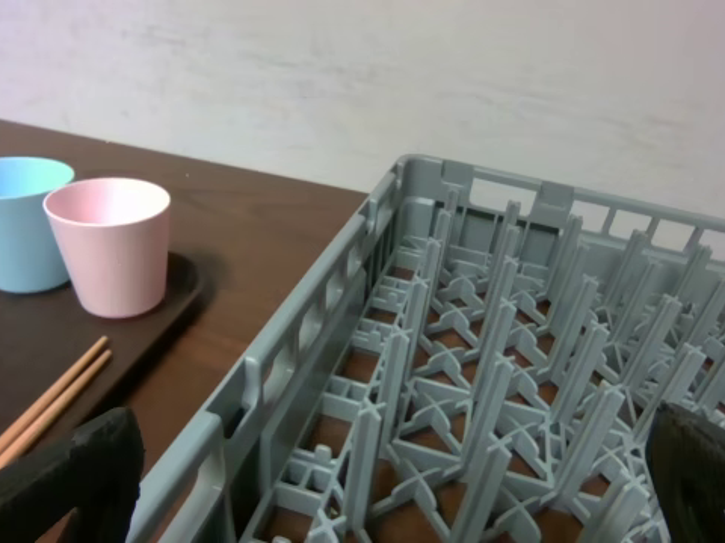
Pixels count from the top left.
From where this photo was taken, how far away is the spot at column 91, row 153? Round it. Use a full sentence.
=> The distance from the camera to the spot at column 91, row 153 is 25in.
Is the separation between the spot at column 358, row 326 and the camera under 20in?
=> yes
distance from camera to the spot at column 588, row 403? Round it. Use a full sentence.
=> Judging by eye, the spot at column 588, row 403 is 13in from the camera.
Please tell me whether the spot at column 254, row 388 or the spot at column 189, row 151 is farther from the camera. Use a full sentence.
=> Between the spot at column 189, row 151 and the spot at column 254, row 388, the one that lies farther from the camera is the spot at column 189, row 151.
